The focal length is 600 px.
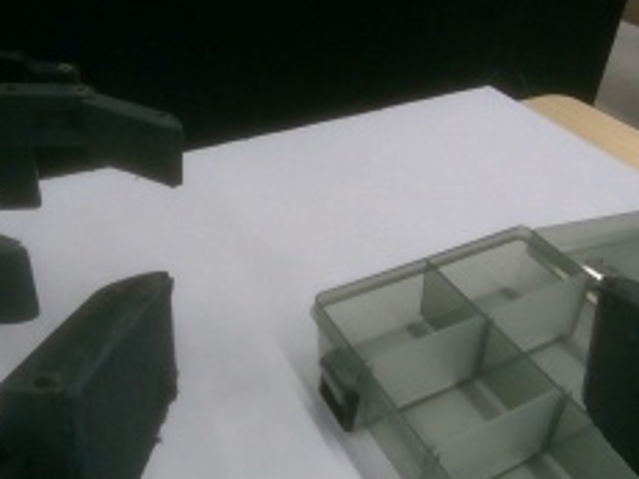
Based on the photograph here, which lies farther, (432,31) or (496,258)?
(432,31)

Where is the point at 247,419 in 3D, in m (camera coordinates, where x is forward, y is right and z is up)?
(0.277, -0.034, -0.084)

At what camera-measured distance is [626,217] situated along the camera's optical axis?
14.75 inches

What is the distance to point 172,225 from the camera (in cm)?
40.8

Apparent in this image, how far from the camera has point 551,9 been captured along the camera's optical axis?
1175 mm

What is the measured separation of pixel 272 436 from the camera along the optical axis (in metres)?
0.269

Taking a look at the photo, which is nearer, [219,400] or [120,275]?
[219,400]

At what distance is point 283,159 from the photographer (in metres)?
0.481

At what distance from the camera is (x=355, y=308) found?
0.981 feet

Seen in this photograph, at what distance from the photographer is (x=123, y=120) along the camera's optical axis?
0.698ft

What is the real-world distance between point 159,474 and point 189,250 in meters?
0.162

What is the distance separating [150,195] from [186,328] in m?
0.145

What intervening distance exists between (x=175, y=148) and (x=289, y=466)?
0.142 m

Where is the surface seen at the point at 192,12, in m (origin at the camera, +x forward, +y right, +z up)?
(0.838, -0.174, 0.310)

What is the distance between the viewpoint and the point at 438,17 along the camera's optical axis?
104.6 centimetres

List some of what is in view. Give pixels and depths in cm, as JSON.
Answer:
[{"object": "box", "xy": [488, 380], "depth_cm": 28.4}]

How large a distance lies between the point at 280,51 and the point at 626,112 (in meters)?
1.733

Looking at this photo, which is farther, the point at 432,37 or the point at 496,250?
the point at 432,37
